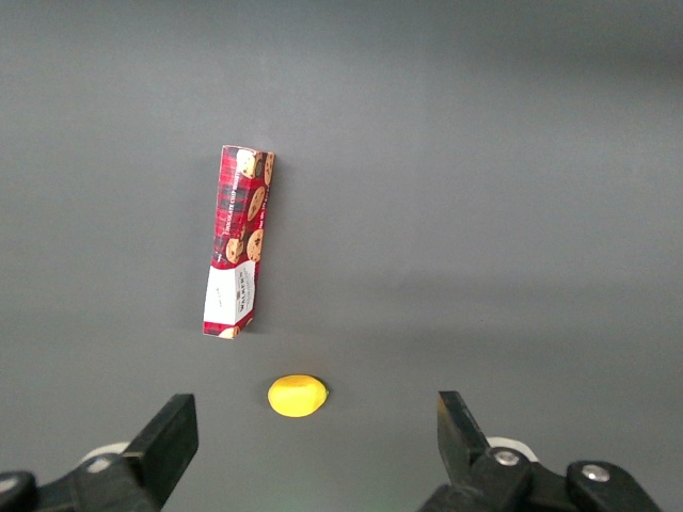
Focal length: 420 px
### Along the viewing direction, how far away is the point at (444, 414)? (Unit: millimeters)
127

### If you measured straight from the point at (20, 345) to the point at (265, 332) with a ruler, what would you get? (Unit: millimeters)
346

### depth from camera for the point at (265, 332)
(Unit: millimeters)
589

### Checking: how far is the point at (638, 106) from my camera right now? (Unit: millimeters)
533

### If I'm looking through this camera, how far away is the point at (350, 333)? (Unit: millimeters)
591

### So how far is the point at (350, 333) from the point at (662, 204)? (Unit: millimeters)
462

